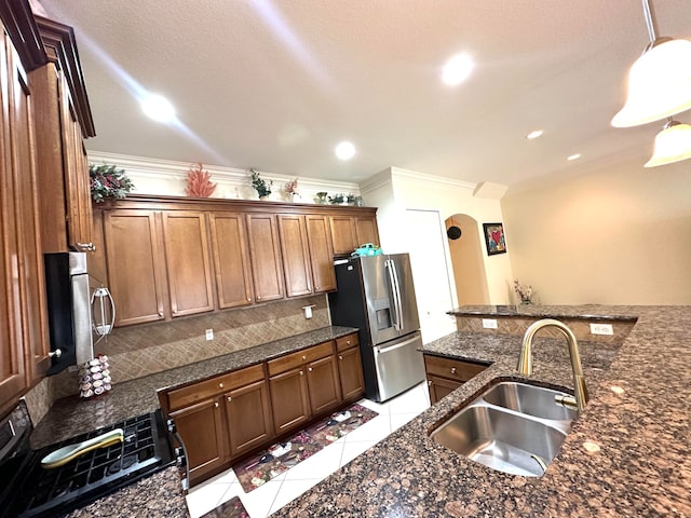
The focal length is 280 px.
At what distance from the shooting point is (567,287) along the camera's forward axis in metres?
5.11

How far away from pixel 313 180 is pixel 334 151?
874 mm

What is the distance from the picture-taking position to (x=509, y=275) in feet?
18.4

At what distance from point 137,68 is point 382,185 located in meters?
2.82

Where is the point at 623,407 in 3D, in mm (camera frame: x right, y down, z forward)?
(733, 392, 731)

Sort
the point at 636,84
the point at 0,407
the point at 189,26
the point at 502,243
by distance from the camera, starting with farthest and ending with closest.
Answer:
the point at 502,243 > the point at 189,26 > the point at 636,84 > the point at 0,407

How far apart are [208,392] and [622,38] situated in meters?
3.92

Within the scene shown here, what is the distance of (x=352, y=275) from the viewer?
10.7 feet

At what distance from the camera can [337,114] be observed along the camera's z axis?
230cm

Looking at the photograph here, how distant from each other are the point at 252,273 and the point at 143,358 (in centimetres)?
117

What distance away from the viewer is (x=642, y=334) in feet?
4.19

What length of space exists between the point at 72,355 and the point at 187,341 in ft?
6.10

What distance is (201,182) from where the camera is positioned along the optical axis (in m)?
2.76

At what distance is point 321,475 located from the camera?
213 cm

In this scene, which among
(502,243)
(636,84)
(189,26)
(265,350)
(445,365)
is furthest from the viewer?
(502,243)

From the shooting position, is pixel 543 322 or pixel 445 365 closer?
pixel 543 322

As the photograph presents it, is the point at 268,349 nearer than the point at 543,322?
No

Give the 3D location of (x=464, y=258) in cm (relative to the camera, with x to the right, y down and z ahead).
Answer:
(235, -1, 547)

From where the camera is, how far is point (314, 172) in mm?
3514

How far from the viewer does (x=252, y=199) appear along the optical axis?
319 cm

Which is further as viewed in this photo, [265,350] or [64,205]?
[265,350]

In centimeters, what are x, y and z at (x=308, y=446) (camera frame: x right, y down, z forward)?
(-34, 170, 252)

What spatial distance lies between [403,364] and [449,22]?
10.3ft
